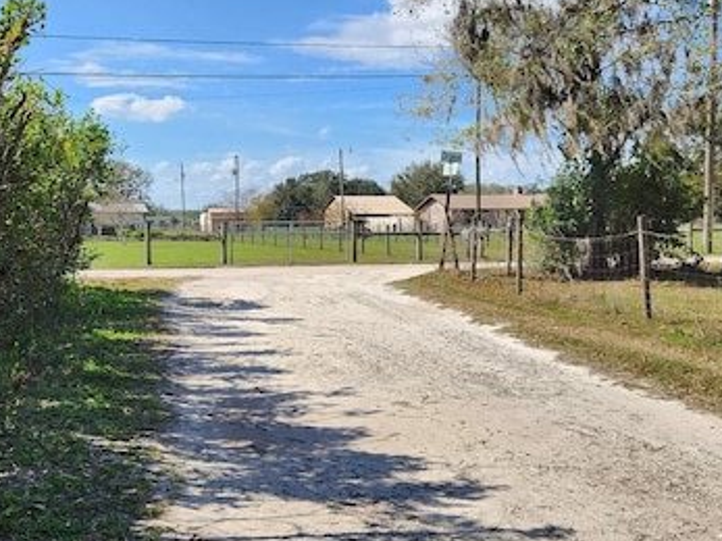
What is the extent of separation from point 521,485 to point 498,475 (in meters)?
0.24

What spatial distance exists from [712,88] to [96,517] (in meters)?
19.3

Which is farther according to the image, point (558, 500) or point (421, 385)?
point (421, 385)

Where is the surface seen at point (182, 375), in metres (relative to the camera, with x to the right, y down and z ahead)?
(-1.80, 1.06, 8.81)

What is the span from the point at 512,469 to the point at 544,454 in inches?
17.7

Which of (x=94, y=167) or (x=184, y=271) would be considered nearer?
(x=94, y=167)

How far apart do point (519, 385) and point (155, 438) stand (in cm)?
364

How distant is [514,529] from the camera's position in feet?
14.7

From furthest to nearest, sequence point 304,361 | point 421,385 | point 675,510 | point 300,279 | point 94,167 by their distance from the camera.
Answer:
point 300,279 → point 94,167 → point 304,361 → point 421,385 → point 675,510

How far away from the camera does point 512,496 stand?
16.5 ft

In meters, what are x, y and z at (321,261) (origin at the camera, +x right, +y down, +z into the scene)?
(-1.47, -0.34, 32.59)

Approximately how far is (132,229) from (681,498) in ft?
130

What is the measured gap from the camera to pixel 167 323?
1320 centimetres

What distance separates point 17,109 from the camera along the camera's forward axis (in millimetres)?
6601

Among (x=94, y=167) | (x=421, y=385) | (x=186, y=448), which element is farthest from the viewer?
(x=94, y=167)

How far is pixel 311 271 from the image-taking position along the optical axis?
26530 mm

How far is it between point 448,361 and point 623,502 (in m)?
4.88

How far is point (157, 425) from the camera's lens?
6614 mm

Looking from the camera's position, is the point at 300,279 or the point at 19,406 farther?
the point at 300,279

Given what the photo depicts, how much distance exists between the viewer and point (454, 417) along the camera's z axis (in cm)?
701

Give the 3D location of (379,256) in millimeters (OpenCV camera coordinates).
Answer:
(737, -523, 34316)

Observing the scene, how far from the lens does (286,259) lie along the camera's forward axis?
33343 millimetres

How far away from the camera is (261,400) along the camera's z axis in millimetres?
7677
